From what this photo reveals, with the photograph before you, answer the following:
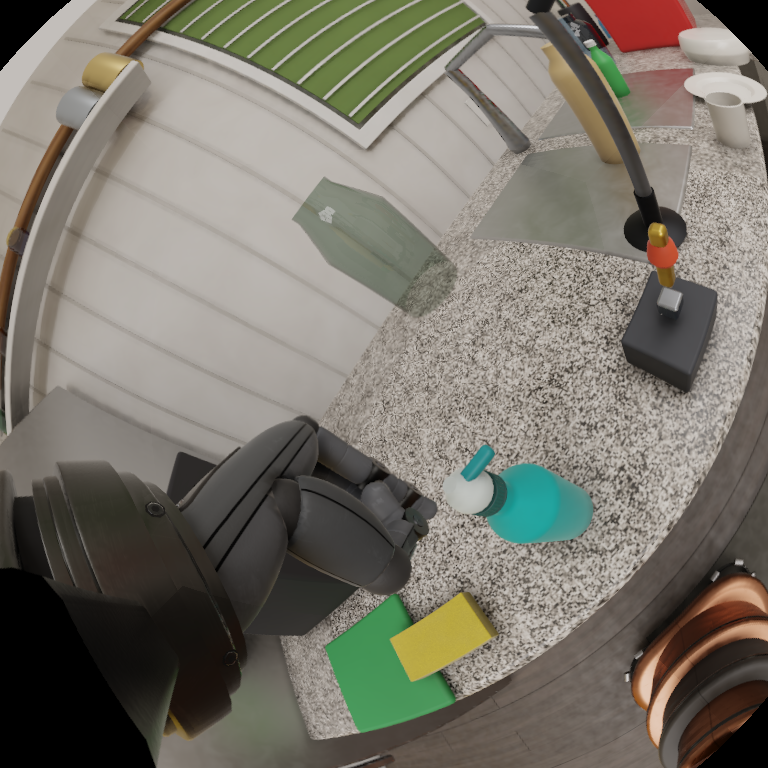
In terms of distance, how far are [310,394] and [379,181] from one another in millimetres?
910

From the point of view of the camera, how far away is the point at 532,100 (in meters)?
0.944

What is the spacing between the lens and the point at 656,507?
0.680 feet

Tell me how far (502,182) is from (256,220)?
0.811 meters

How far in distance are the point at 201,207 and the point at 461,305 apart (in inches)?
36.35

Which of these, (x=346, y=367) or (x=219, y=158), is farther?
(x=346, y=367)

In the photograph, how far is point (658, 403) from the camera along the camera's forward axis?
0.813 feet

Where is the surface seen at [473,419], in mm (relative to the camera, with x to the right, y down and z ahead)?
(147, 58, 473)

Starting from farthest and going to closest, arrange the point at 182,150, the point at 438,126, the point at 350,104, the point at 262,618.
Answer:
the point at 438,126
the point at 350,104
the point at 182,150
the point at 262,618

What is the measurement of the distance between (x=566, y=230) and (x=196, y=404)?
1.326 metres

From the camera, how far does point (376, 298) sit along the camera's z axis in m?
1.168

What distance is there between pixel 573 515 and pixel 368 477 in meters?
0.208

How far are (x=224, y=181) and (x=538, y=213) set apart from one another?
97.6cm

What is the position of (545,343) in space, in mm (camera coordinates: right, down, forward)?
(252, -63, 416)

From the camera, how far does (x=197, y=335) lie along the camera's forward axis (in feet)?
3.129

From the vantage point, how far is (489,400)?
0.463m

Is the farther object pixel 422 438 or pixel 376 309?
pixel 376 309

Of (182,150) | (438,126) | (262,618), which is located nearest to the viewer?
(262,618)

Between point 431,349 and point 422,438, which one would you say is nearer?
point 422,438

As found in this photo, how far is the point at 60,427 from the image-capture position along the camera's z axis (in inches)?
23.43

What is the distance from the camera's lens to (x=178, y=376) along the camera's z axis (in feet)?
3.214

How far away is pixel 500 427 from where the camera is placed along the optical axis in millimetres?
426

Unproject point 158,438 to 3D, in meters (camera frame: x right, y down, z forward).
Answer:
(-0.926, 0.224, 0.968)
